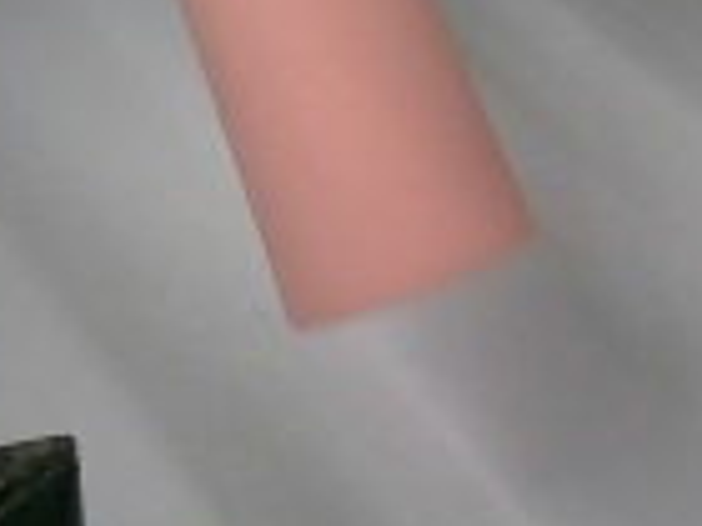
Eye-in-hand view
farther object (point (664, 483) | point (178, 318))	point (178, 318)
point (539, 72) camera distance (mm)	207
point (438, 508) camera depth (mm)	153
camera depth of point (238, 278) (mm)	190
